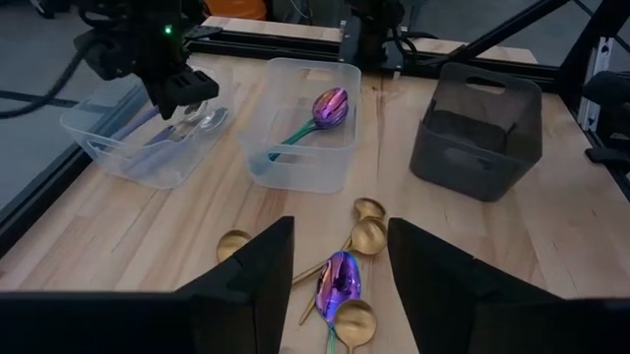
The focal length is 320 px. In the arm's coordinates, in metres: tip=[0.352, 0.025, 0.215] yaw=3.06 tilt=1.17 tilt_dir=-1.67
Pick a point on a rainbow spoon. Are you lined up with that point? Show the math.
Rainbow spoon: at (339, 280)
Where the gripper would land if lowered vertically: below the image
Gap right in the image ≈ 0.017 m
Gap up in the image ≈ 0.095 m
Image right, in the arm's axes = (cos(yaw), sin(yaw)) = (cos(3.06), sin(3.06)) = (-0.997, 0.082)
Image up, in the arm's axes = (-sin(yaw), cos(yaw)) = (-0.082, -0.997)
Move = gap right × image right + gap up × image up = 0.017 × (-0.997, 0.082) + 0.095 × (-0.082, -0.997) = (-0.025, -0.093) m
Goal = tip + move = (0.352, 0.025) + (-0.025, -0.093) = (0.327, -0.068) m
Distance to move = √((-0.025)² + (-0.093)²) = 0.096 m
Lined up (within 0.02 m)? 0.096 ≥ 0.02, so no
